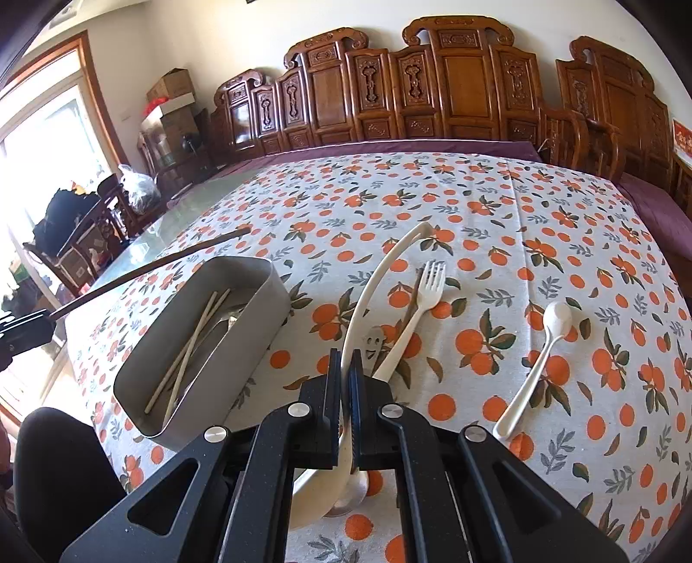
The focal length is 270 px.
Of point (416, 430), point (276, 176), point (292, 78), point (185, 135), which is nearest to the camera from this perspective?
point (416, 430)

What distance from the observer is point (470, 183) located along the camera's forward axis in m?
0.400

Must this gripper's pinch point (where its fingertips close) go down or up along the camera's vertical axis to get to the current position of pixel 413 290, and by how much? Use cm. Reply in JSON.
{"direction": "up", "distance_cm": 3.8}

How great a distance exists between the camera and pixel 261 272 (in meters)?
0.283

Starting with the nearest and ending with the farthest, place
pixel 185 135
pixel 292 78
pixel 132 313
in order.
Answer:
pixel 132 313
pixel 292 78
pixel 185 135

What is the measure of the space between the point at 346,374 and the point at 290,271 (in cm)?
24.2

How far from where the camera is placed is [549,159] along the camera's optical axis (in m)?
0.663

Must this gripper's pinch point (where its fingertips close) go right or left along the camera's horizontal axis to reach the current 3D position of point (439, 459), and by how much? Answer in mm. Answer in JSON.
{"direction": "right", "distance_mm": 23}

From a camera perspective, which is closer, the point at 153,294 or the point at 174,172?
the point at 153,294

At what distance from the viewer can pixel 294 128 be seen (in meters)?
1.324

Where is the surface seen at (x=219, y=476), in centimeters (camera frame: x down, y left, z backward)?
(4.8, 3.3, -5.2)

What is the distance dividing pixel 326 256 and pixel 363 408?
268 mm

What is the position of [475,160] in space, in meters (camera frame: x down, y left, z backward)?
(-0.290, -0.288, -0.481)

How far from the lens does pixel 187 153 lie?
1.512 metres

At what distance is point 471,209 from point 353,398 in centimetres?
34.8

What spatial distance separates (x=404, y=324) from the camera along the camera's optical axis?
233 millimetres

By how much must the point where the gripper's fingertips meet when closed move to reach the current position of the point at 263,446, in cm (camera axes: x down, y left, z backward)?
(0.5, 2.3, 6.9)

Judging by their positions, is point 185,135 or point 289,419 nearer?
point 289,419

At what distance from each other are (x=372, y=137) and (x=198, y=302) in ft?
3.991

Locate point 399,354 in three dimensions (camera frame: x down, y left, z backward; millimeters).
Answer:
(49, -44, -205)

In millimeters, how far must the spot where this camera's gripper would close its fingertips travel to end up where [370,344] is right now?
99

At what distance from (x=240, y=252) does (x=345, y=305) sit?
0.753 feet

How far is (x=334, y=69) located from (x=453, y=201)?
48.32 inches

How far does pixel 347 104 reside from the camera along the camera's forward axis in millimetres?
1116

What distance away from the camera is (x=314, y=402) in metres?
0.087

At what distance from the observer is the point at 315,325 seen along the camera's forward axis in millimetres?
258

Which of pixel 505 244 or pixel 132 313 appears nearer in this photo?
pixel 505 244
